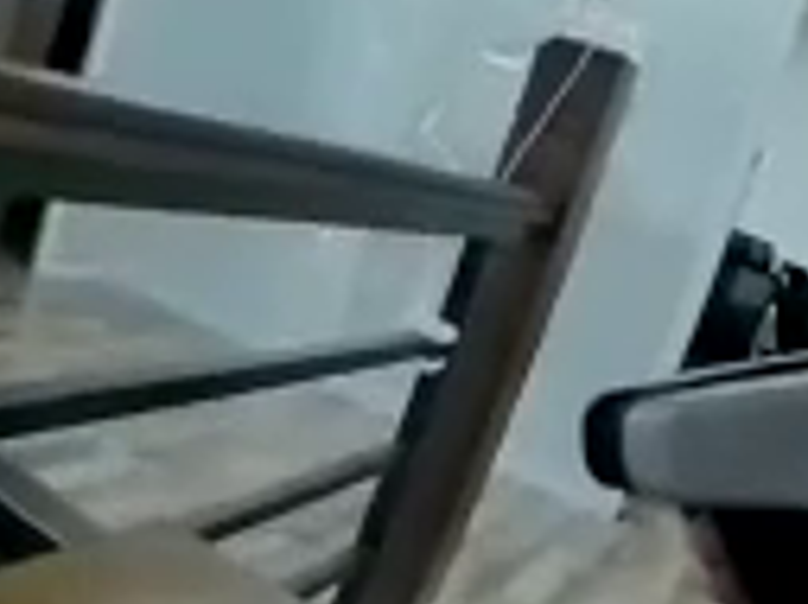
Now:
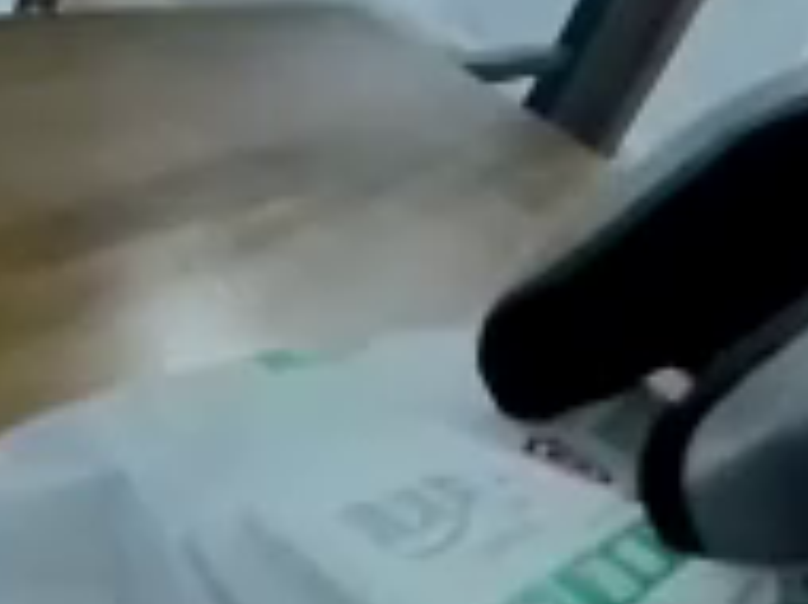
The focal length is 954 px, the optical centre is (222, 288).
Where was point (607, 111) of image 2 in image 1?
[457, 485]
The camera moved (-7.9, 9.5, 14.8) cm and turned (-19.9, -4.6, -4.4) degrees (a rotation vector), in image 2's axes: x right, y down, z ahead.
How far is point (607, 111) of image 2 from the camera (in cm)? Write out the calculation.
Match in image 1: (457, 485)
Lens distortion: too large to triangulate
Estimated depth ≈ 140.3 cm
